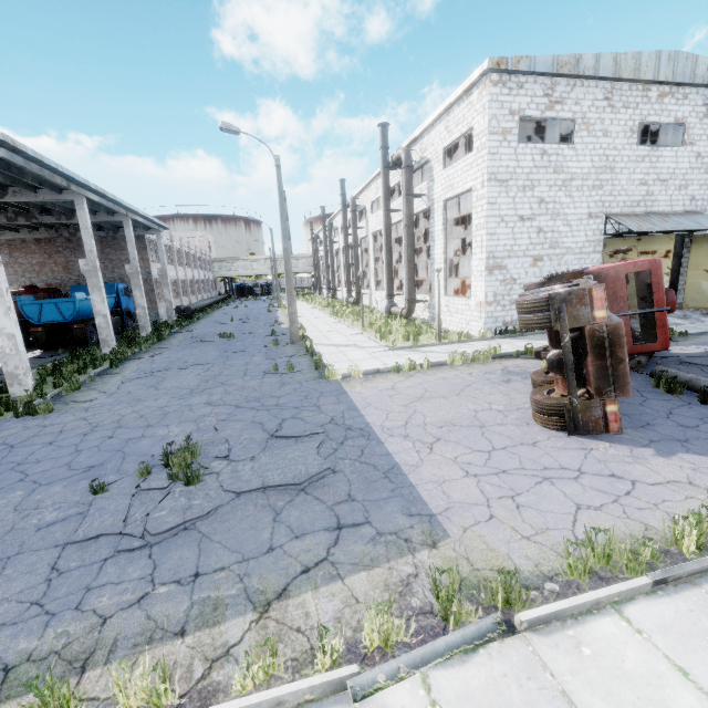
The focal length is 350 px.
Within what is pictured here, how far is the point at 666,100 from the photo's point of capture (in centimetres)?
1661

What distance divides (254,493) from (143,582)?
1811 millimetres

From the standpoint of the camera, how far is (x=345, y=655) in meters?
3.13

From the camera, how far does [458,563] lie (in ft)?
13.2

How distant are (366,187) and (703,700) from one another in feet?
113

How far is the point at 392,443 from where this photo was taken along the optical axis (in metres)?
6.99

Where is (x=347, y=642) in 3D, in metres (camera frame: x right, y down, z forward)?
(-0.06, 2.64, 3.24)

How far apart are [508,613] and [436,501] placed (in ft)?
5.84

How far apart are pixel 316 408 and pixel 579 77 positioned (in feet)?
59.8

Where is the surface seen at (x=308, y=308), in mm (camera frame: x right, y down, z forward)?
(-5119, -5119, 39469)

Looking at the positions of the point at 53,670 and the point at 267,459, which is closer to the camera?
the point at 53,670

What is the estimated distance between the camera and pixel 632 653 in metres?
3.01

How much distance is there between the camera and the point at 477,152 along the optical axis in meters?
15.7

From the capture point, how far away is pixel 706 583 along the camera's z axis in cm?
360

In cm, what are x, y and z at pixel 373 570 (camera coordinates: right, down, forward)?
(22, 245, 401)

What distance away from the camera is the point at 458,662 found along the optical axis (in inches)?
119

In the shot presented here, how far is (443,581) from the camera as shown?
3.82 m

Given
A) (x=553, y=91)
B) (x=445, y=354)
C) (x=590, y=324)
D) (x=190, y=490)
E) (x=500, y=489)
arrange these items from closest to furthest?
(x=500, y=489) → (x=190, y=490) → (x=590, y=324) → (x=445, y=354) → (x=553, y=91)

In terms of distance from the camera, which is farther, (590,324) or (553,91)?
(553,91)

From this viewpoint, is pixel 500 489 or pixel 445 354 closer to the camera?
pixel 500 489

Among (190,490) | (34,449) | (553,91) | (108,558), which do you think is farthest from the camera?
(553,91)

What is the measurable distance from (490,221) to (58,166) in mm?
17866

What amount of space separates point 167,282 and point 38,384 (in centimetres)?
2003
